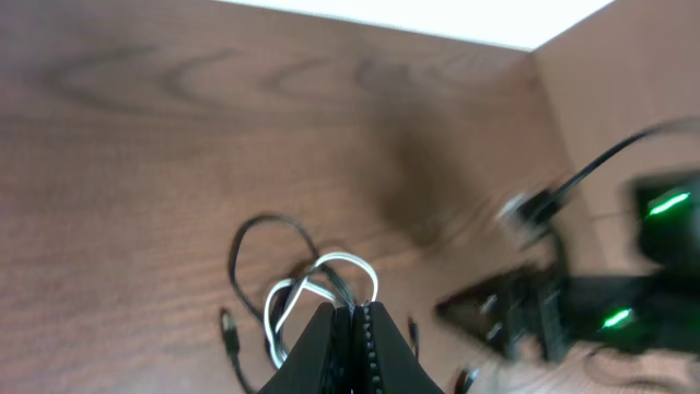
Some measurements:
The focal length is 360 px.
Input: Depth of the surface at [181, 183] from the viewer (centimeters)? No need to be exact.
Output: 33cm
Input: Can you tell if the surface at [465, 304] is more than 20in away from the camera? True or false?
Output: False
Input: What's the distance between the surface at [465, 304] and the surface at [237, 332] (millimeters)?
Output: 204mm
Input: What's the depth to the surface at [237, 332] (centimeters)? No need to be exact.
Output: 32cm
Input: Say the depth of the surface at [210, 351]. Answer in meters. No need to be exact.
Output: 0.31m
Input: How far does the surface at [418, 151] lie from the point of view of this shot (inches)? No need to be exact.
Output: 20in
